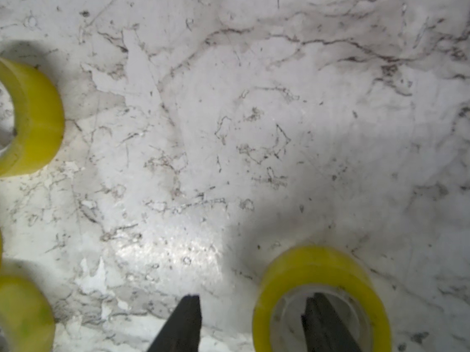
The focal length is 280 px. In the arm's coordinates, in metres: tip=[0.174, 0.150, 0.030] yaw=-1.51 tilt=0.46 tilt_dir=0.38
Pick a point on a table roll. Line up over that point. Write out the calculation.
Table roll: at (321, 263)
Spot straight below the gripper: (255, 316)
Error right in the picture ≈ 0.022 m
Error up in the picture ≈ 0.018 m
Picture right, in the arm's axes = (cos(yaw), sin(yaw)) = (cos(-1.51), sin(-1.51)) = (0.061, -0.998)
Picture up, in the arm's axes = (-sin(yaw), cos(yaw)) = (0.998, 0.061)
Move = error right × picture right + error up × picture up = 0.022 × (0.061, -0.998) + 0.018 × (0.998, 0.061) = (0.019, -0.021) m
Target = tip + move = (0.174, 0.150) + (0.019, -0.021) = (0.193, 0.129) m
Length of the move = √(0.019² + (-0.021)²) = 0.028 m
Lined up already (within 0.02 m)? 0.028 ≥ 0.02, so no
